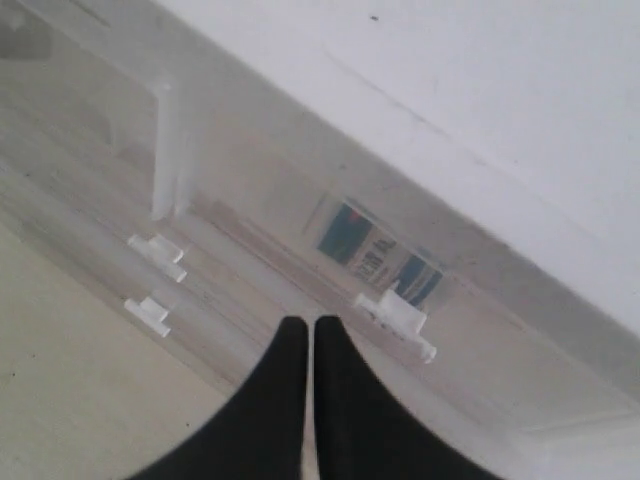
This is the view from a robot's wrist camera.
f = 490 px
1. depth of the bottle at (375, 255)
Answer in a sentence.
Along the camera's viewing axis, the bottle at (375, 255) is 15.8 cm out.
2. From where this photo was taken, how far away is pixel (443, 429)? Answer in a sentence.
The distance from the camera to pixel (443, 429) comes out to 20.2 cm.
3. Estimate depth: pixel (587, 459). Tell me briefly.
The scene depth at pixel (587, 459) is 16.8 cm.
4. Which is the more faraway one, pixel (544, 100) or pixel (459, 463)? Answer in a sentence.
Of pixel (544, 100) and pixel (459, 463), the more distant from the viewpoint is pixel (544, 100).
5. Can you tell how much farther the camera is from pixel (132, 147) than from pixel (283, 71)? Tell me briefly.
Relative to pixel (283, 71), pixel (132, 147) is further back by 7.0 cm.
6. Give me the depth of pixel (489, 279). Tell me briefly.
Judging by eye, pixel (489, 279) is 11.8 cm from the camera.
